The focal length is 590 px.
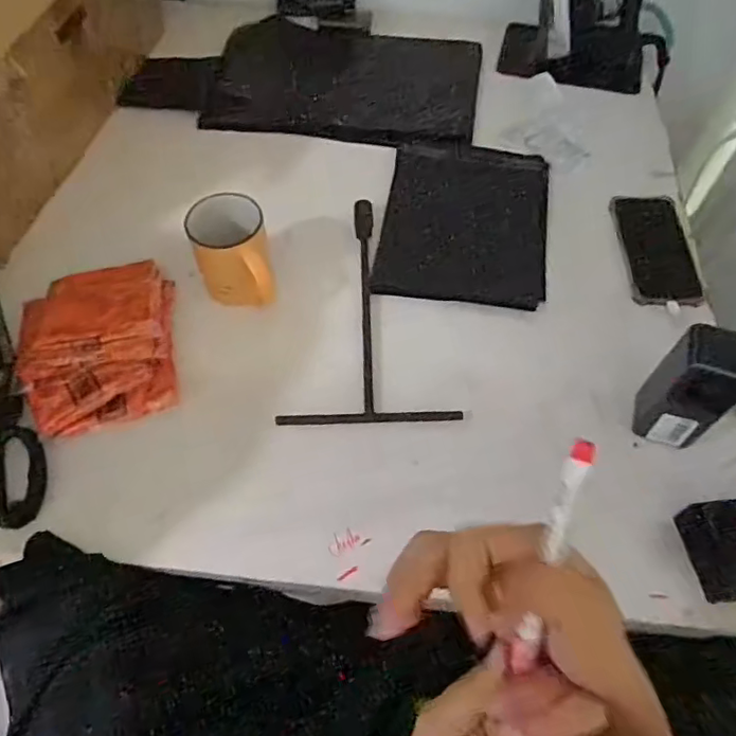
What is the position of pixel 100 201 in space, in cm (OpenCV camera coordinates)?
(-33.1, -20.6, 72.4)

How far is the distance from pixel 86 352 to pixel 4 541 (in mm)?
180

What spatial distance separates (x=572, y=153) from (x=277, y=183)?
0.398m

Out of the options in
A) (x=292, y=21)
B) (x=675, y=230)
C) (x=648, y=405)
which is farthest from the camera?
(x=292, y=21)

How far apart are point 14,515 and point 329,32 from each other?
79.9 cm

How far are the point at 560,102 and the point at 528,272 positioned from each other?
0.337 meters

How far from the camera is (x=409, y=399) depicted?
0.601 metres

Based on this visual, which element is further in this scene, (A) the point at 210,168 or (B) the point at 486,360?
(A) the point at 210,168

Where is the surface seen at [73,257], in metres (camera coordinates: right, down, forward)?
(-0.340, -0.128, 0.679)

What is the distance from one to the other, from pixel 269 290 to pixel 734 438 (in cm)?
47.2

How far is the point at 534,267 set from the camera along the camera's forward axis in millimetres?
670

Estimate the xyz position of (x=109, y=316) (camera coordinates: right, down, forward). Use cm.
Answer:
(-25.7, -5.2, 58.7)

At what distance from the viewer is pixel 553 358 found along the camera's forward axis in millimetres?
592

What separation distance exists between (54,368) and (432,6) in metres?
0.828

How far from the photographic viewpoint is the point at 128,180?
74.4cm

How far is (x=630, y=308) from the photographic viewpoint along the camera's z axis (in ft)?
2.141

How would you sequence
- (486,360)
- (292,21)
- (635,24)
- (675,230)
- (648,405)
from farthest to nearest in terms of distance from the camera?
(292,21)
(635,24)
(675,230)
(486,360)
(648,405)

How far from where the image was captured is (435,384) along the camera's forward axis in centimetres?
60.9

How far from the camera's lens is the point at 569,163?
2.577 ft

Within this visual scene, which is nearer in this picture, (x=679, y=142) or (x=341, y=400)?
(x=341, y=400)

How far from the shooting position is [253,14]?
1026 millimetres

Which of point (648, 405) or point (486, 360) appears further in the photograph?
point (486, 360)

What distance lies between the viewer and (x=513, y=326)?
0.610m
